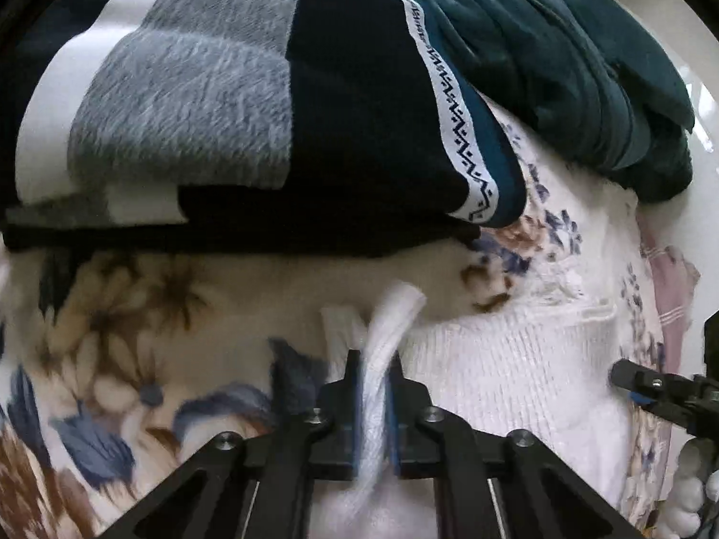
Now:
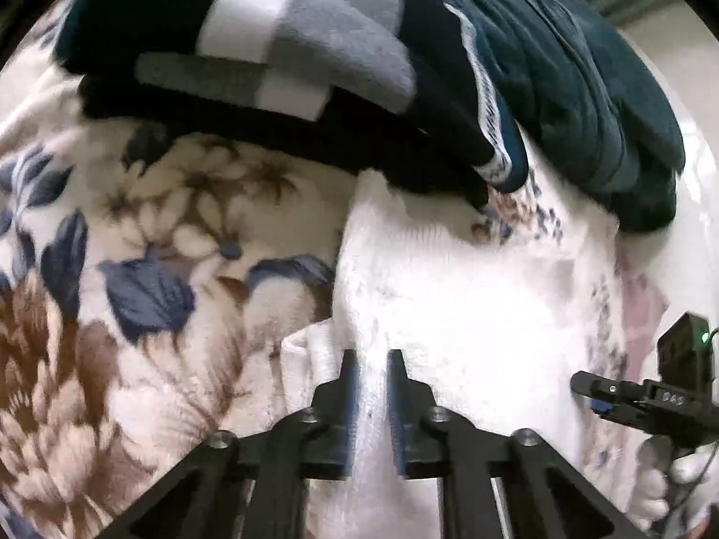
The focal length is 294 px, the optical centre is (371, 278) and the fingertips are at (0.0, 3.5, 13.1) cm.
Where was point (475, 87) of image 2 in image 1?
[431, 88]
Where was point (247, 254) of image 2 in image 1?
[168, 399]
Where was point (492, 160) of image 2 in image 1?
[466, 201]
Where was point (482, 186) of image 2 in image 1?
[464, 219]
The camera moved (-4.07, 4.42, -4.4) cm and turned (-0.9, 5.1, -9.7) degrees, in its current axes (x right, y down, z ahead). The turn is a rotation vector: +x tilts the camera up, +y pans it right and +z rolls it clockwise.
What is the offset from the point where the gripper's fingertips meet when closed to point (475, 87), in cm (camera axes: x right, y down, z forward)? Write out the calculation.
In image 1: (431, 88)
Lens distortion: too large to triangulate
Depth by eye: about 15.8 cm
Right of the camera: about 7.0 cm
Down from the camera: about -12.9 cm
Offset = (right, down, depth) - fingertips = (7.0, -12.9, 15.8) - (0.0, 3.5, 13.1) = (7.0, -16.4, 2.7) cm
Is that point where the fingertips would close? no
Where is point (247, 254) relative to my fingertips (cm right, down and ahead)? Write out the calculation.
In image 1: (168, 399)
Lens distortion: too large to triangulate
Depth by eye: about 12.8 cm
Right of the camera: about -5.7 cm
Down from the camera: about -1.1 cm
Offset = (right, down, depth) - fingertips = (-5.7, -1.1, 12.8) - (0.0, 3.5, 13.1) = (-5.7, -4.6, -0.3) cm
Is that point where the fingertips would close? no
